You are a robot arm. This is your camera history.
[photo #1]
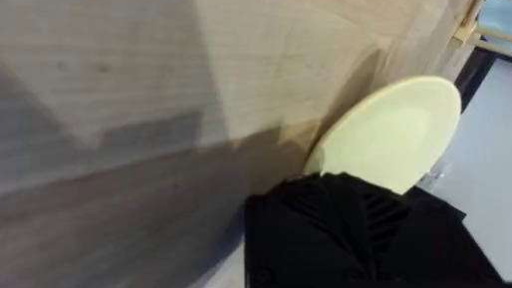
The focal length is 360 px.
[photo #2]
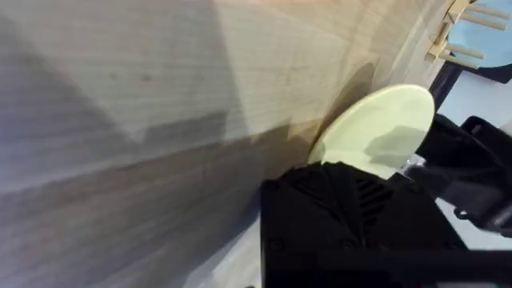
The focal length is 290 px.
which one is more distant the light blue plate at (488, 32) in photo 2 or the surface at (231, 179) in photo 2 light blue plate at (488, 32) in photo 2
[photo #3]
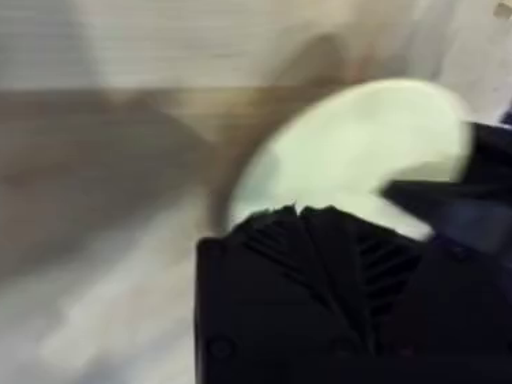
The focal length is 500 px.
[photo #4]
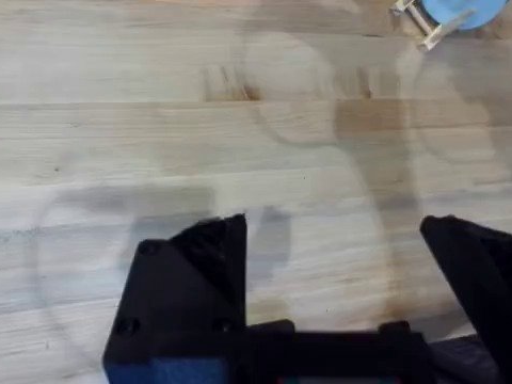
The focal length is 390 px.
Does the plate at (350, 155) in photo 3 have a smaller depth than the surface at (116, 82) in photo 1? no
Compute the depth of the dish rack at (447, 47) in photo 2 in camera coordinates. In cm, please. 45.9
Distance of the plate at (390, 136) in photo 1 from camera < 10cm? no
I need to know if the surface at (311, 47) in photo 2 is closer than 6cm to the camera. no
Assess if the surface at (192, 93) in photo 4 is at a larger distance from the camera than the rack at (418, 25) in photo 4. no
